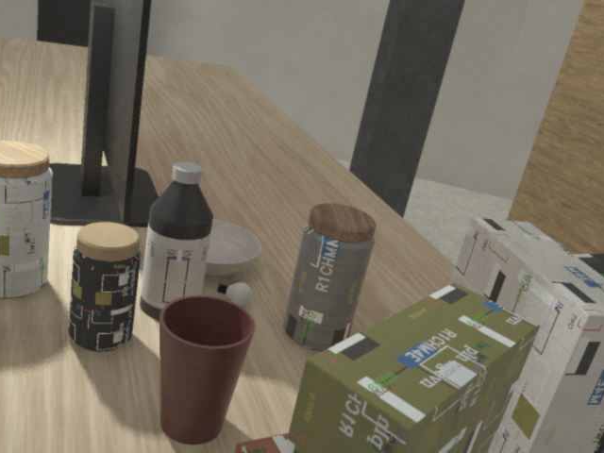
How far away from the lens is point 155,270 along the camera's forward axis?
664mm

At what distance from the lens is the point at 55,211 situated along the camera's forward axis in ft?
2.80

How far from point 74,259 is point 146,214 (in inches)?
12.77

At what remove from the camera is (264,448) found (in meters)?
0.50

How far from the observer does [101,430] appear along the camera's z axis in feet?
1.71

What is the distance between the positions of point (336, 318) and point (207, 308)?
17.5cm

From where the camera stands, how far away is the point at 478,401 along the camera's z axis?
344 millimetres

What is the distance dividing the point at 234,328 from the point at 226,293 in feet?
0.66

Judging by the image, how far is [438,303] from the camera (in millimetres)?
385

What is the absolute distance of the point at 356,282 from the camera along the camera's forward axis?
66.2 centimetres

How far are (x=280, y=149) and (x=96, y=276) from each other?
2.746 ft

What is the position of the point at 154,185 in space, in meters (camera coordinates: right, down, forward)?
(-0.245, -0.068, 1.038)

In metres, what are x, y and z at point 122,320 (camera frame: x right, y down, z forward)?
(-0.174, 0.091, 0.605)

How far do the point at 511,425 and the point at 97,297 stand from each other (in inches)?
14.76

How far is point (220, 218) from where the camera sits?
3.175 ft

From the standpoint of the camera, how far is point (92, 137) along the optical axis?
34.89 inches

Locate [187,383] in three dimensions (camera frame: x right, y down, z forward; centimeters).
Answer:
(-9.0, 12.4, 49.3)
